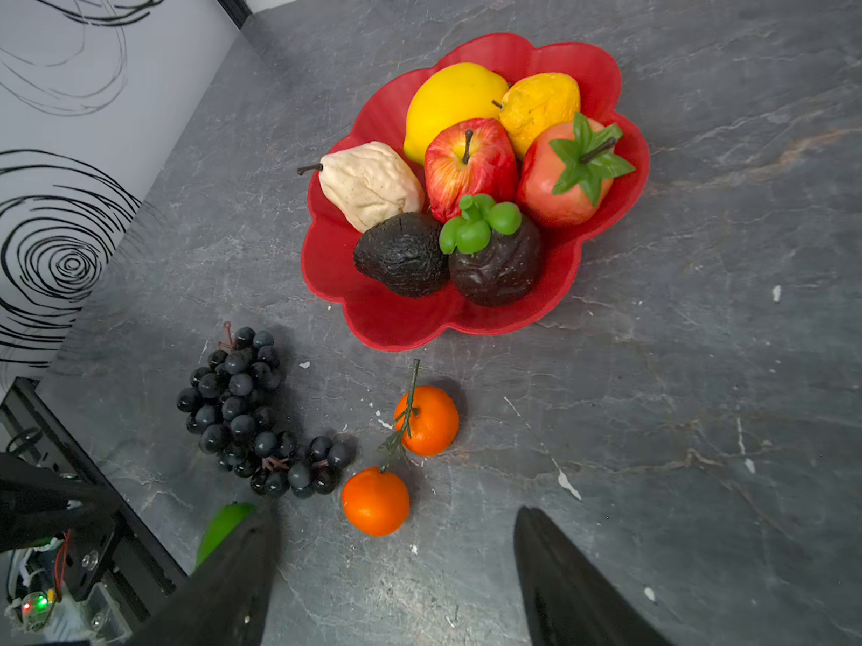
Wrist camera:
From the wrist camera's view, which side of the lemon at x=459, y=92 faces toward the gripper: right or left? -> Left
If y counts upward from the bottom of the image, does min(y of the black avocado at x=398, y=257, y of the lemon) equal the y of the black avocado? -> Yes
